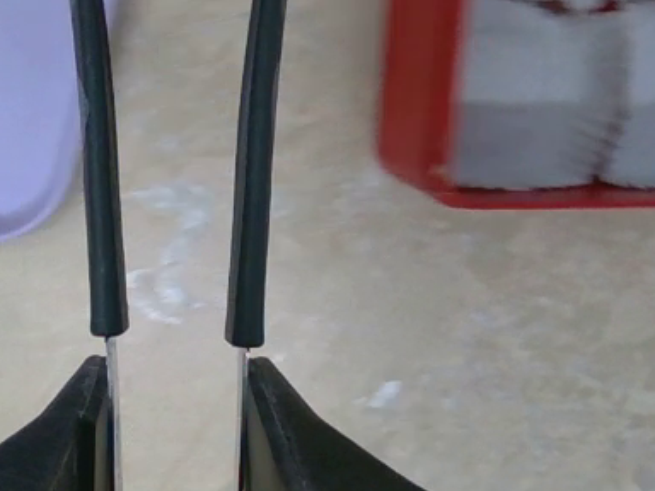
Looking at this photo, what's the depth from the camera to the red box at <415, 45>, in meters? 0.262
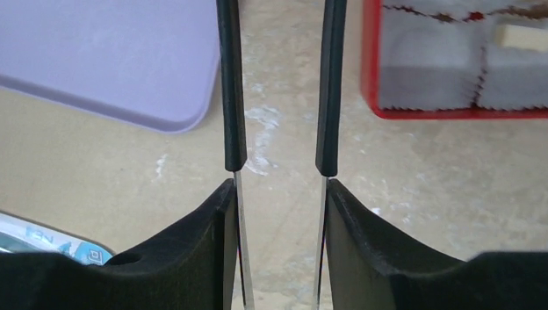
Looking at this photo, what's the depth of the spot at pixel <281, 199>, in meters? 0.332
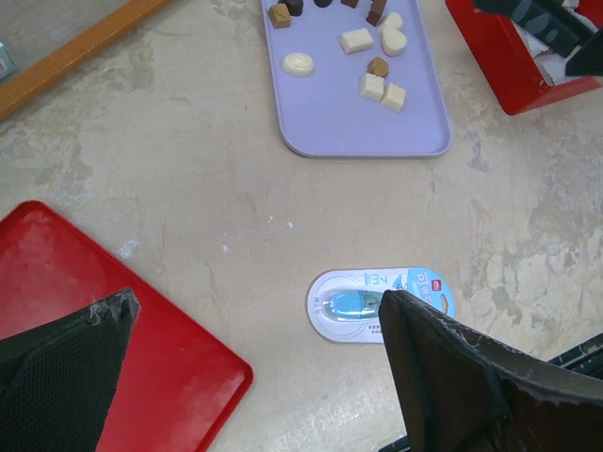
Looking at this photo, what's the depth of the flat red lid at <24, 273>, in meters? 0.323
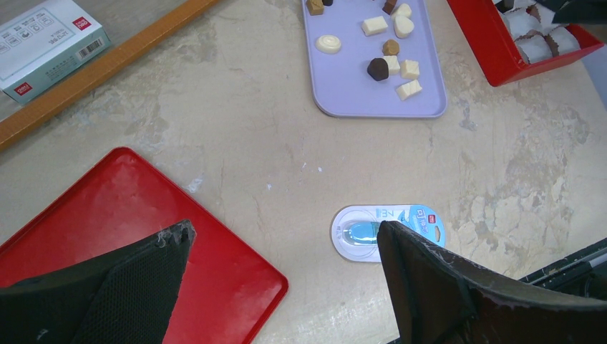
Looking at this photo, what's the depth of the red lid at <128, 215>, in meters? 0.329
